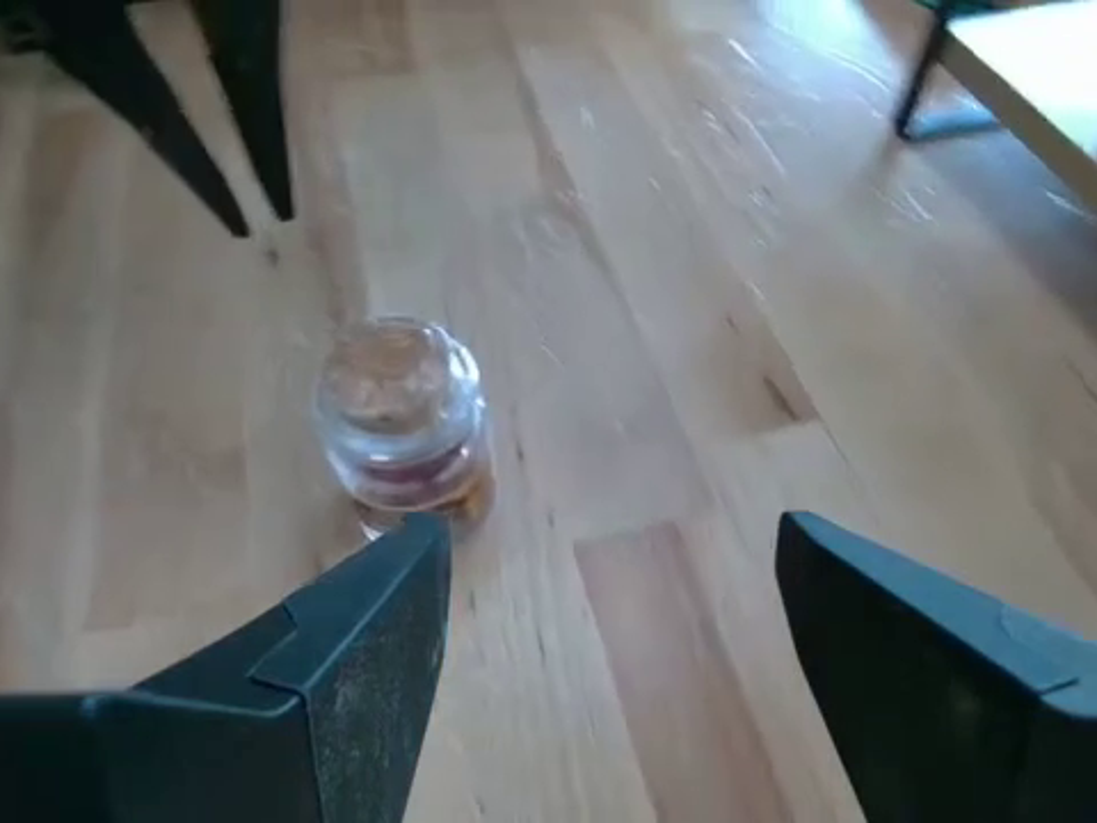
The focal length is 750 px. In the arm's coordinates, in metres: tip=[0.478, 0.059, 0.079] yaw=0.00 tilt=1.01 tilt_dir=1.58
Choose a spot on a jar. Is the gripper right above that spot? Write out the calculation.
Jar: pixel (401, 396)
Where the gripper would land: (599, 715)
Offset right in the picture ≈ -0.044 m
Offset up in the picture ≈ 0.052 m
Picture right, in the arm's axes = (cos(yaw), sin(yaw)) = (cos(0.00), sin(0.00)) = (1.000, 0.000)
Picture up, in the arm's axes = (-sin(yaw), cos(yaw)) = (0.000, 1.000)
Move = offset right × picture right + offset up × picture up = -0.044 × (1.000, 0.000) + 0.052 × (0.000, 1.000) = (-0.044, 0.052) m
New position = tip + move = (0.478, 0.059) + (-0.044, 0.052) = (0.434, 0.111) m
Length of the move = √((-0.044)² + 0.052²) = 0.068 m
Lined up (within 0.02 m)? 0.068 ≥ 0.02, so no
